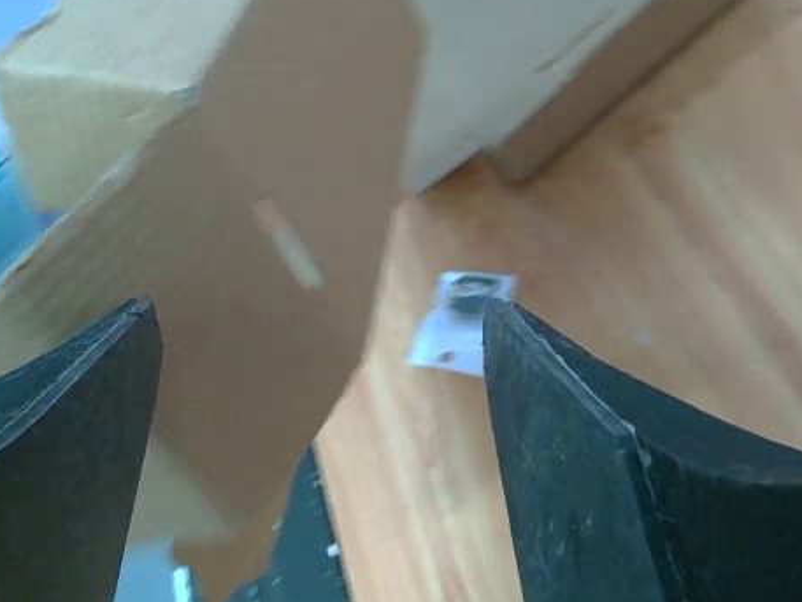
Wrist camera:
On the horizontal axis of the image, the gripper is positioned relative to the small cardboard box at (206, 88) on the right.
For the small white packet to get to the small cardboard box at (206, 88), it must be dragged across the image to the left.
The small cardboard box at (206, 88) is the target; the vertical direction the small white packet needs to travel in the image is up.
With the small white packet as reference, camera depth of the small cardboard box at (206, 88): closer.
